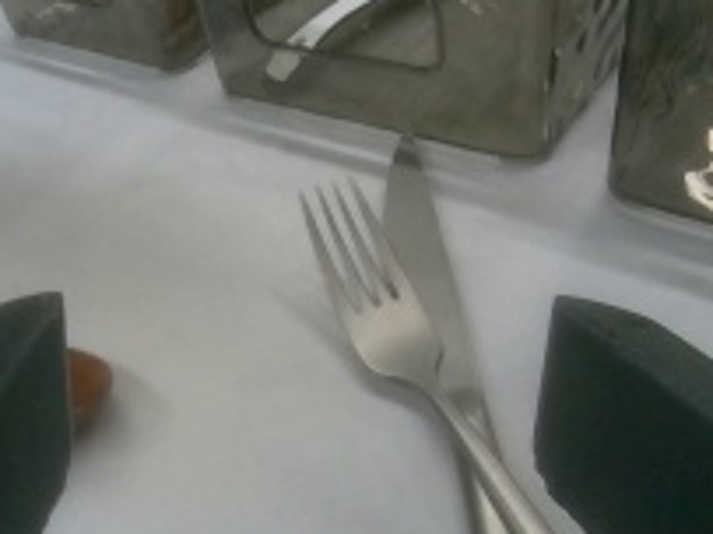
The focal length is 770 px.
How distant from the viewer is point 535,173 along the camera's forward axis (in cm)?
27.3

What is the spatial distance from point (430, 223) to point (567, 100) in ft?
0.212

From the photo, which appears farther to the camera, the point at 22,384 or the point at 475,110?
the point at 475,110

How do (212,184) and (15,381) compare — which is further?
(212,184)

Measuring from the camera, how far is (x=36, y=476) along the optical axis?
0.080 metres

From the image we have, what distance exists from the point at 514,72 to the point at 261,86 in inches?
4.48

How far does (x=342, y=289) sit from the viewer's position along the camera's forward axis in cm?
23.7

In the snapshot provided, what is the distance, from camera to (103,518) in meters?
0.195

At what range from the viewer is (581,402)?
9.8 centimetres

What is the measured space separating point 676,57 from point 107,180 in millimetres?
209

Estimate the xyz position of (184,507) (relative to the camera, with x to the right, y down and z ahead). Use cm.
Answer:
(-4.5, 6.4, 19.6)

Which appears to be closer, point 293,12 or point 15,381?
point 15,381

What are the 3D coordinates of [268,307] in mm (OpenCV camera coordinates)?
(-29, 13, 245)

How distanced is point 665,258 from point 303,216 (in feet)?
0.376

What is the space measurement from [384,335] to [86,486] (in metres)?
0.096

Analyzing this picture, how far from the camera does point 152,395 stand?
0.224m

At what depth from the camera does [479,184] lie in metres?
0.273

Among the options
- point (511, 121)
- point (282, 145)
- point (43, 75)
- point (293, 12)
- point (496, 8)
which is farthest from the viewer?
point (43, 75)

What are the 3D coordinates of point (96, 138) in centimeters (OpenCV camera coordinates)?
(-11.8, -5.8, 33.4)

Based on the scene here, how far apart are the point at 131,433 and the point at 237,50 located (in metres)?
0.172

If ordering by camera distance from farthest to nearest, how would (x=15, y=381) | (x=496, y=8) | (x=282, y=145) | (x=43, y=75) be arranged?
(x=43, y=75) → (x=282, y=145) → (x=496, y=8) → (x=15, y=381)

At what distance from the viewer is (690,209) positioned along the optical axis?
240 millimetres

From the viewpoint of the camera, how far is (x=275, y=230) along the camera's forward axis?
27.1cm
